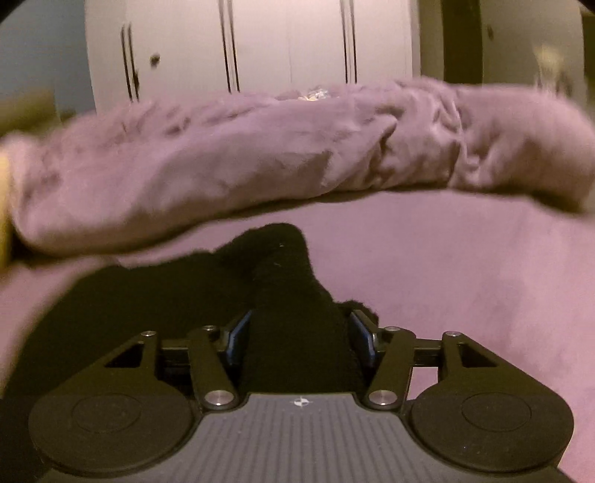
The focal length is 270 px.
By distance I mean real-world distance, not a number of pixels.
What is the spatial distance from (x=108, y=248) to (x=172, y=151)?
16.7cm

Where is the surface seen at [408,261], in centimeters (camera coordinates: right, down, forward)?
(10.3, 1.0, 25.3)

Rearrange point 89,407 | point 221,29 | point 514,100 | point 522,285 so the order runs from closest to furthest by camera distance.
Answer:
point 89,407, point 522,285, point 514,100, point 221,29

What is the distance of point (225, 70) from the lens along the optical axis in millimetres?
1553

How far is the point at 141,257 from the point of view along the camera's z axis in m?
0.317

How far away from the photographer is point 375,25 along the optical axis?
1335mm

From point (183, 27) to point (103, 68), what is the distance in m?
0.762

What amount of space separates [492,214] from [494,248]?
0.083m

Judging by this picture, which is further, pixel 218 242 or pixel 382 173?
pixel 382 173

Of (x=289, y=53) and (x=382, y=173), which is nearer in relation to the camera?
(x=382, y=173)

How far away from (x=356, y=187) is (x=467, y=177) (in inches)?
6.93

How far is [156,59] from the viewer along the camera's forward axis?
4.726 feet

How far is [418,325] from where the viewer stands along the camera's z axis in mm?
191

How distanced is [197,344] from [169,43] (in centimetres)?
217.1

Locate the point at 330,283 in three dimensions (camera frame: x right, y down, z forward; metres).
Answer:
(0.026, 0.028, 0.244)

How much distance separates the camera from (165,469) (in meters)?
0.033

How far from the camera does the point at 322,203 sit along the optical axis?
369 millimetres

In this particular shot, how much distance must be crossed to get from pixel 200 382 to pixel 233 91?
1.995 m

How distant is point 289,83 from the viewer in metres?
1.620

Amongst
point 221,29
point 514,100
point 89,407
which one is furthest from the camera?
point 221,29

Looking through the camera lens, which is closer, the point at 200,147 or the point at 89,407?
the point at 89,407

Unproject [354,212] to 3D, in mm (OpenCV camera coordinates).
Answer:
(67, -48, 342)

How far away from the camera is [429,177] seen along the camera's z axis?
1.215ft
